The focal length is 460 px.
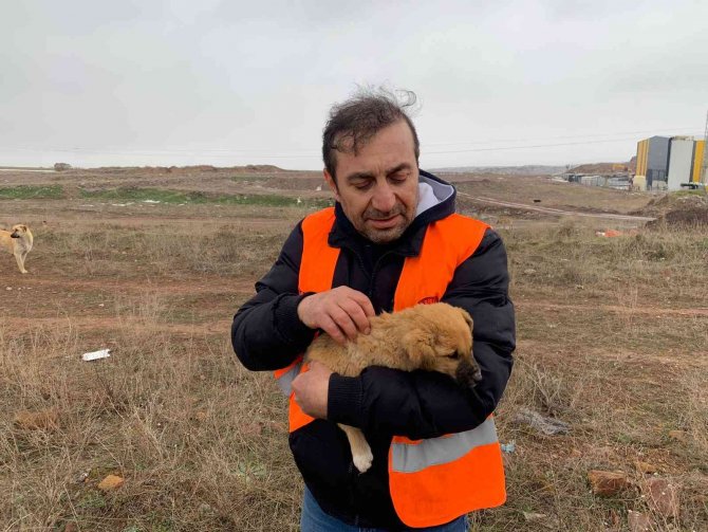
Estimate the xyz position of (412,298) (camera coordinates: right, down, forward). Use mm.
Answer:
(267, 149, 2115)

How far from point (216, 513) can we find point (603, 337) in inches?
277

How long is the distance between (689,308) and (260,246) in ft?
39.5

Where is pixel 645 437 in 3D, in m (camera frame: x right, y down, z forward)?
(3.07, 1.81, 4.91)

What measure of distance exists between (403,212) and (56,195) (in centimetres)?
4290

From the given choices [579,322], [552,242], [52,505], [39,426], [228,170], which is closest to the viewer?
[52,505]

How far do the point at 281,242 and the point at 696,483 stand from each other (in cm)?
1377

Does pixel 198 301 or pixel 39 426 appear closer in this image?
pixel 39 426

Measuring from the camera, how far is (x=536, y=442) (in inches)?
197

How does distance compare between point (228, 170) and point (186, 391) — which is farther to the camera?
point (228, 170)

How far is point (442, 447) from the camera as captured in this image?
1.95 meters

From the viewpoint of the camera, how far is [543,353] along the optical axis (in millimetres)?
7406

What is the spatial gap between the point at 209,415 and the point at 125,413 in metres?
1.06

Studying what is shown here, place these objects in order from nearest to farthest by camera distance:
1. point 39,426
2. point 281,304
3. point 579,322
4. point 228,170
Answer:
point 281,304 < point 39,426 < point 579,322 < point 228,170

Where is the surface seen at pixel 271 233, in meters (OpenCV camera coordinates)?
(-3.29, -1.30, 18.42)

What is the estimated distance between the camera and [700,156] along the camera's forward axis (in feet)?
196

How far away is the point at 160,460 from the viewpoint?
171 inches

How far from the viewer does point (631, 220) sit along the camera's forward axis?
3002cm

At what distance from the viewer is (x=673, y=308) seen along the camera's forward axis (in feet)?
32.3

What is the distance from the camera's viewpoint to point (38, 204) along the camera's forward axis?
1246 inches

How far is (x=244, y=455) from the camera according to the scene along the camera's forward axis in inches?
184

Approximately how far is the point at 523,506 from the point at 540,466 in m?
0.58

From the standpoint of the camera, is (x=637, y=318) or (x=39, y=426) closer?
(x=39, y=426)
